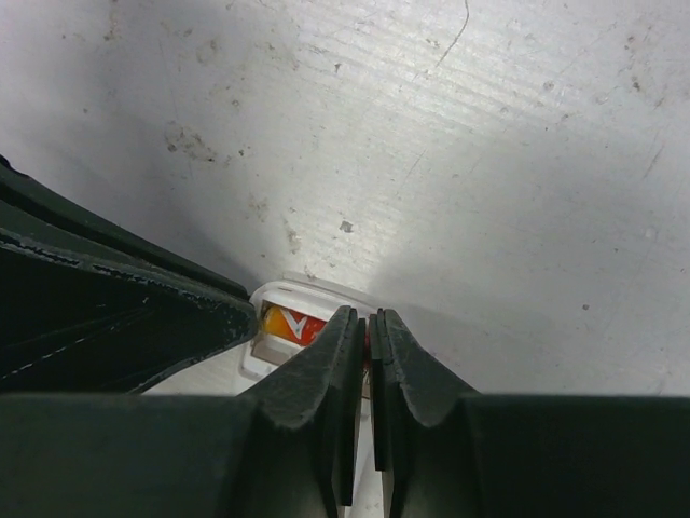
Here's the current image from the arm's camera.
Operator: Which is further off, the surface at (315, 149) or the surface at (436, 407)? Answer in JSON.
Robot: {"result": "surface at (315, 149)"}
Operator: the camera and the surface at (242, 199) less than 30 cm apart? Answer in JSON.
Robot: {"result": true}
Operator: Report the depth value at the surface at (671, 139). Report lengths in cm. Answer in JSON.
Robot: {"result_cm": 12.6}
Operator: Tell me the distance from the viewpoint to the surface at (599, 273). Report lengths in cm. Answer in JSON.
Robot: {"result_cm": 14.0}
